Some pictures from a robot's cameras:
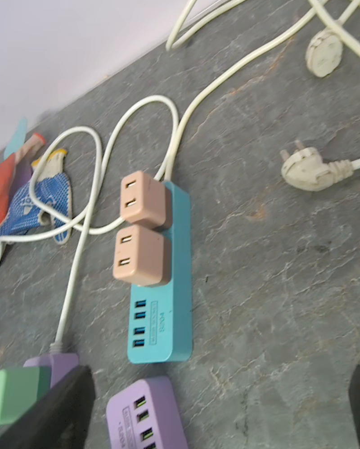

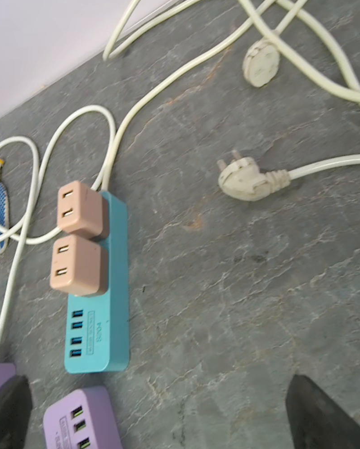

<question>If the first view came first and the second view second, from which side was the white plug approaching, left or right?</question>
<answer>right</answer>
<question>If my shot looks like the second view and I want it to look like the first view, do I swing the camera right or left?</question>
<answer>left</answer>
